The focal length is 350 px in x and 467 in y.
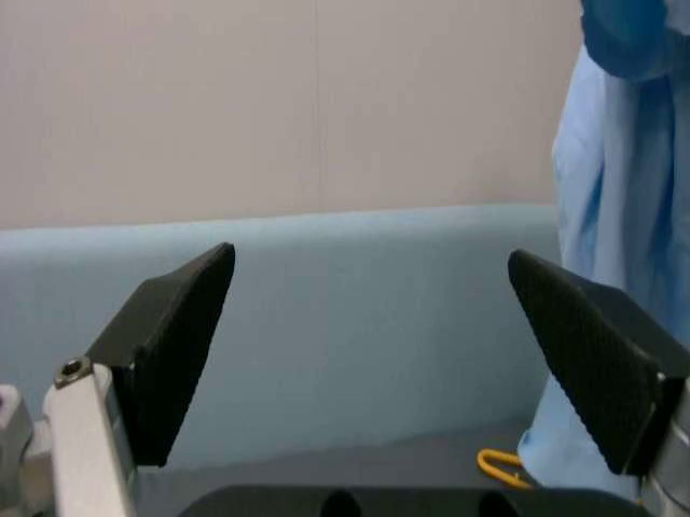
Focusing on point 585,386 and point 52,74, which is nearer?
point 585,386

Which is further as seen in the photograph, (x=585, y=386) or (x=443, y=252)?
(x=443, y=252)

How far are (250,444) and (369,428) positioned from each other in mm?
260

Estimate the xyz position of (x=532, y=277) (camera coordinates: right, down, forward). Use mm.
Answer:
(66, 4, 120)

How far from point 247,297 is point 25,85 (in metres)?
0.56

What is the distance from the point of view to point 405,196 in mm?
859

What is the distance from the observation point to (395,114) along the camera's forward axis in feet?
2.71

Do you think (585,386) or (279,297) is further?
(279,297)

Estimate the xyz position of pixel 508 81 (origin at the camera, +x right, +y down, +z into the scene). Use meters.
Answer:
(0.409, -0.331, 0.848)

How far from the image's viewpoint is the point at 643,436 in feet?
0.25

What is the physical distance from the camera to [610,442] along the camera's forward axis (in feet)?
0.28

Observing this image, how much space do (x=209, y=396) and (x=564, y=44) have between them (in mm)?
1034

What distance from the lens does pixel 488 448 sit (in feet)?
2.36

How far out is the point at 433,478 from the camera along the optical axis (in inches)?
25.38

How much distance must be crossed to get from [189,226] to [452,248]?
0.56 m

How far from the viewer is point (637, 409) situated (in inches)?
3.08

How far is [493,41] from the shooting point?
829 mm

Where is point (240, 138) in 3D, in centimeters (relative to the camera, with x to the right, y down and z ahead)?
(-22.6, -20.7, 78.4)

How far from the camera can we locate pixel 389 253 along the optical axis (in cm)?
74.7

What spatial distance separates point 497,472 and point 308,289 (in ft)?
1.45

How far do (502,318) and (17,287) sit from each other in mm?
994
